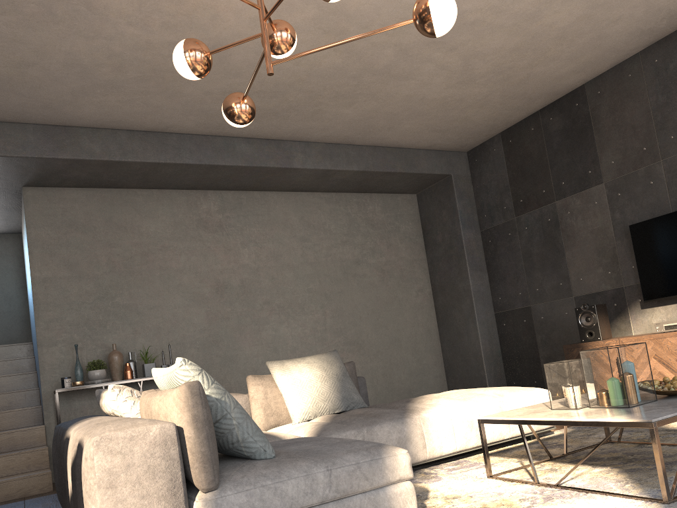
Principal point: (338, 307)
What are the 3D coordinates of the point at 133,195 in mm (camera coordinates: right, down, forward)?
(-2101, -1147, 5976)

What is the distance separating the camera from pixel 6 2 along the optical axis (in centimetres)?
343

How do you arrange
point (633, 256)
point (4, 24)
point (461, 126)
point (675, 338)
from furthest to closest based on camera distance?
point (461, 126) > point (633, 256) > point (675, 338) > point (4, 24)

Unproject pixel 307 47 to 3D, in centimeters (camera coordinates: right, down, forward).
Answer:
(-23, -195, 438)

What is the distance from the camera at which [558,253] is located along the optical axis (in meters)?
6.17

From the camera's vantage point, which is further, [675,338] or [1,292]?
[1,292]

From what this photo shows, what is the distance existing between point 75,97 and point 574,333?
16.9 feet

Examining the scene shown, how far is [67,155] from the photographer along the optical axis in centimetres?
502

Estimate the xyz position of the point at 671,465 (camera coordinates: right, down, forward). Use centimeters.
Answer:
(149, 71, 262)

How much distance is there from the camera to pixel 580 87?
580cm

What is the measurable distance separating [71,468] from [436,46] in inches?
160

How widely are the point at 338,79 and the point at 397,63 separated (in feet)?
1.69

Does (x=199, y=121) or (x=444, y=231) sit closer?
(x=199, y=121)

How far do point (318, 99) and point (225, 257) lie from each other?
2009mm

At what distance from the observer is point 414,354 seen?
7.33 metres

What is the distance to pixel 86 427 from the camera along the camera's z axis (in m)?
2.16

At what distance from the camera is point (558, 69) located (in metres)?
5.35

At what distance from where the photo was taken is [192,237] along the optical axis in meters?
6.21

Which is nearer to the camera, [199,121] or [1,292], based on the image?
[199,121]

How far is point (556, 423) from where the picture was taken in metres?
2.48

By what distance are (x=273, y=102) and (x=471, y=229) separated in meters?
3.05

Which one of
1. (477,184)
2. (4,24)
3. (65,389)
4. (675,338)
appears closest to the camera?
(4,24)

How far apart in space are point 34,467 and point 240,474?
149 inches
